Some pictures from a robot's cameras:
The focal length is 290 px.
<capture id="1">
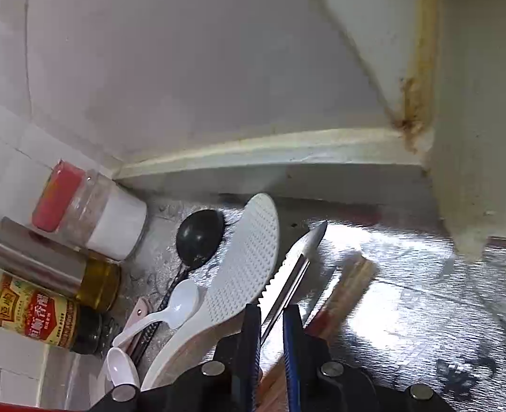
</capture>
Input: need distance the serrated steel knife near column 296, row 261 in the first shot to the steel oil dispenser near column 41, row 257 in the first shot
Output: Approximately 28.9 cm.
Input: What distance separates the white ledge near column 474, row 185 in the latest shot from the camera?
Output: Somewhere near 10.9 cm.
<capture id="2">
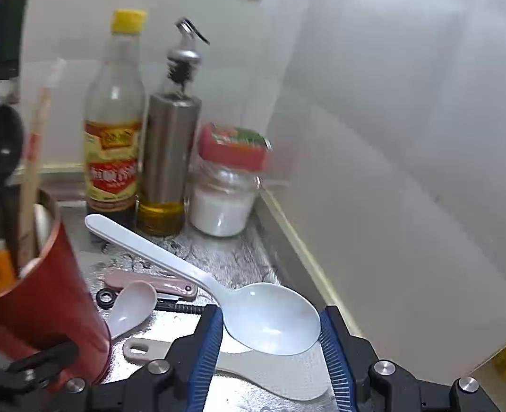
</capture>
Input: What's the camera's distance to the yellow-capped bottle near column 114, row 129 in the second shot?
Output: That's 25.7 cm.
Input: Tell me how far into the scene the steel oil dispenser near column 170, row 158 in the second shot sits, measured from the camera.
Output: That's 31.0 cm.
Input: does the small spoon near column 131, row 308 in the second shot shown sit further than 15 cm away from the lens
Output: Yes
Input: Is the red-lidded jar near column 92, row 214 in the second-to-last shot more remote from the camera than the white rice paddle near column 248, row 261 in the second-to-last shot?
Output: Yes
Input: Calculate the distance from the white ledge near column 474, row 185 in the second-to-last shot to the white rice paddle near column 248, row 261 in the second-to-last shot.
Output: Straight line: 12.4 cm.
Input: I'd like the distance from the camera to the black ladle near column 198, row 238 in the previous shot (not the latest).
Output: About 21.5 cm.
